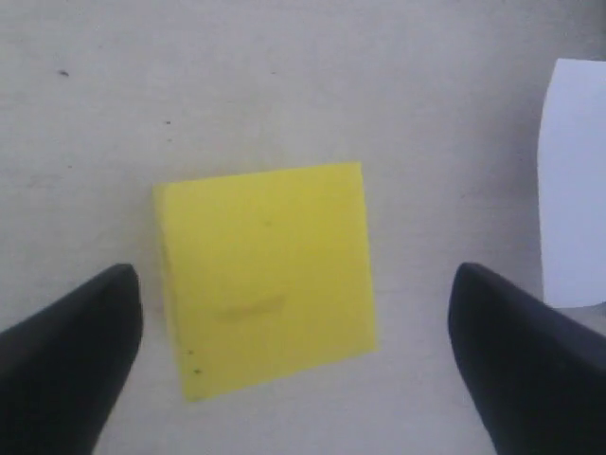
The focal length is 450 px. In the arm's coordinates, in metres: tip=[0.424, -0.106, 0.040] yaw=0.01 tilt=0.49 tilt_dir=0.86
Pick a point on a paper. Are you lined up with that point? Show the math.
Paper: pixel (266, 263)
Spot straight below the gripper: (284, 306)
Gap right in the image ≈ -0.006 m
Gap up in the image ≈ 0.012 m
Image right, in the arm's axes = (cos(yaw), sin(yaw)) = (cos(0.01), sin(0.01)) = (1.000, 0.010)
Image up, in the arm's axes = (-sin(yaw), cos(yaw)) = (-0.010, 1.000)
Move = gap right × image right + gap up × image up = -0.006 × (1.000, 0.010) + 0.012 × (-0.010, 1.000) = (-0.006, 0.012) m
New position = tip + move = (0.424, -0.106) + (-0.006, 0.012) = (0.418, -0.094) m
Distance to move = √((-0.006)² + 0.012²) = 0.013 m
Lined up (within 0.02 m)? 0.013 < 0.02, so yes
